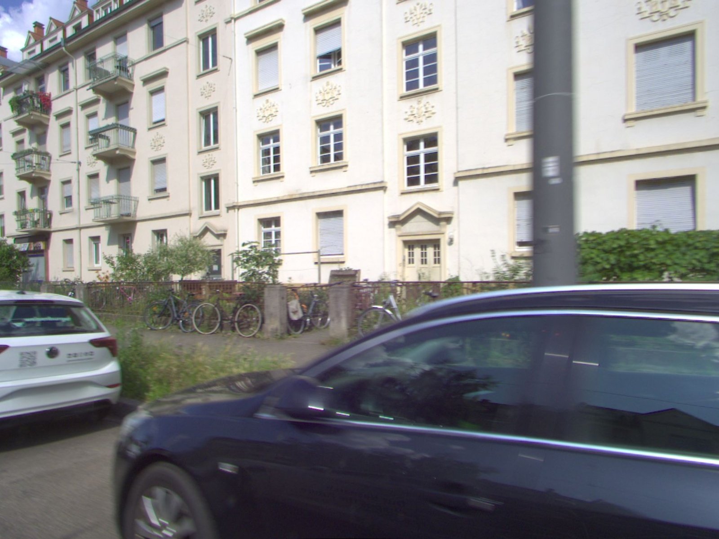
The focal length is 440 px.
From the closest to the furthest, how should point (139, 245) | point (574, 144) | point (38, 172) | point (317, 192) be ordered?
point (574, 144)
point (317, 192)
point (139, 245)
point (38, 172)

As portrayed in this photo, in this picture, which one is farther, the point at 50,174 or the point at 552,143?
the point at 50,174

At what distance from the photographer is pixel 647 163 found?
11.0 meters

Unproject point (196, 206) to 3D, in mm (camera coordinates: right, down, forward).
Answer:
(-7276, -2703, 19501)

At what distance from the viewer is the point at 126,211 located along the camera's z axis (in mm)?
22248

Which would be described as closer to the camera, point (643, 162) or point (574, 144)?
point (574, 144)

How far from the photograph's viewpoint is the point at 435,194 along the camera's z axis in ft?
45.4

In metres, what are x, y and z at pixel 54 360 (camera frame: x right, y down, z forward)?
(-2.94, 0.84, 4.15)

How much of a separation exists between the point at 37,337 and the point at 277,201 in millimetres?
13197

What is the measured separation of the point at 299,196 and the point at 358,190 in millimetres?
2549

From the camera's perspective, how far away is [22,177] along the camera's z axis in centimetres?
2625

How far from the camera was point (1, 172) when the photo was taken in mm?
29794

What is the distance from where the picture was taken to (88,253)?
78.5 feet

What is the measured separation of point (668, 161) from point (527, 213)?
3.30 meters

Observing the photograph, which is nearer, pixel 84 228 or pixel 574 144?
pixel 574 144

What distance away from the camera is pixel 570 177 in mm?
3267

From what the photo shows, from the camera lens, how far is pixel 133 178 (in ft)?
71.4

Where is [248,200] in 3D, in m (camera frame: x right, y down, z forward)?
(-4.49, -2.69, 17.79)

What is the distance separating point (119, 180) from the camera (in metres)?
22.5

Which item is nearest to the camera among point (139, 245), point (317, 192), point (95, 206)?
point (317, 192)

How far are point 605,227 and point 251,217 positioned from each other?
12.3 meters

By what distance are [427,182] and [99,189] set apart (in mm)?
18099

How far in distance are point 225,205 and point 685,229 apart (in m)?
15.5
